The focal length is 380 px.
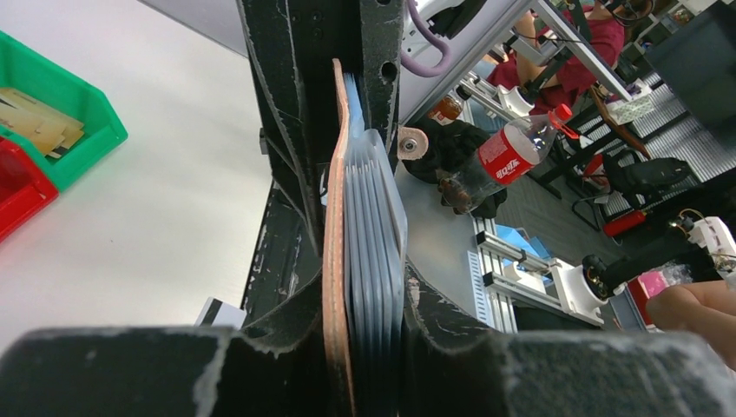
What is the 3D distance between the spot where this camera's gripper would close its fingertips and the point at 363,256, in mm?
60

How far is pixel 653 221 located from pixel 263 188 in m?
4.38

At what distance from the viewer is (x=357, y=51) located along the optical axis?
0.575ft

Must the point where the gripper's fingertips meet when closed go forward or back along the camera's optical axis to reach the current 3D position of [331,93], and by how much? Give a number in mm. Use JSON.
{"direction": "forward", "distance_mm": 31}

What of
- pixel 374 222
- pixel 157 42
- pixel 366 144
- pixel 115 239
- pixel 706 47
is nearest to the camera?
pixel 374 222

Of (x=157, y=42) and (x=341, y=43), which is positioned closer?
(x=341, y=43)

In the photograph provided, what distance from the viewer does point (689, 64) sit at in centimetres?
360.3

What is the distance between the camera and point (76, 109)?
1.590ft

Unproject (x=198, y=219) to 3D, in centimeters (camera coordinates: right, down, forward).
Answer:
(-25.2, 1.4, 53.6)

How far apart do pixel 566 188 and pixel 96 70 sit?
432.2 cm

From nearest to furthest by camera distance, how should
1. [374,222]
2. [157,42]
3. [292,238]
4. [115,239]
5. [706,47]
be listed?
[374,222] → [115,239] → [292,238] → [157,42] → [706,47]

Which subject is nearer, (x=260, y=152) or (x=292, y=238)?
(x=292, y=238)

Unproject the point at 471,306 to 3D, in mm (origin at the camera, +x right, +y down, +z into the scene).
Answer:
(202, 200, 778)

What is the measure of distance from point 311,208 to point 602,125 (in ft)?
14.58

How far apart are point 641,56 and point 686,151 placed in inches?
46.34

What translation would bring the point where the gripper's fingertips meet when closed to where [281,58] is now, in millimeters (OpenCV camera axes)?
(-38, -84, 14)

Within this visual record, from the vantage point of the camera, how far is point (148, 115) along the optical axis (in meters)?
0.58

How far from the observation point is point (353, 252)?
0.09 meters

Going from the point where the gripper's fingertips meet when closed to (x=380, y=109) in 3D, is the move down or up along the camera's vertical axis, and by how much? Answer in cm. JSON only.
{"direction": "up", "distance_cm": 6.5}

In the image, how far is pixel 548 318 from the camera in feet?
2.99

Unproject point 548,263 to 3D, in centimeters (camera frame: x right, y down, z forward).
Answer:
(47.2, 14.6, 100.9)

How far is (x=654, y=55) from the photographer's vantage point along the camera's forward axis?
387.3cm

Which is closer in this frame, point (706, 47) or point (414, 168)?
point (414, 168)

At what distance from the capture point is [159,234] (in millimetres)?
494

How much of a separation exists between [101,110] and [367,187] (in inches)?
20.66

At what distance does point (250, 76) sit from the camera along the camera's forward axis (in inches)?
29.88

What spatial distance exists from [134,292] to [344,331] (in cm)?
46.2
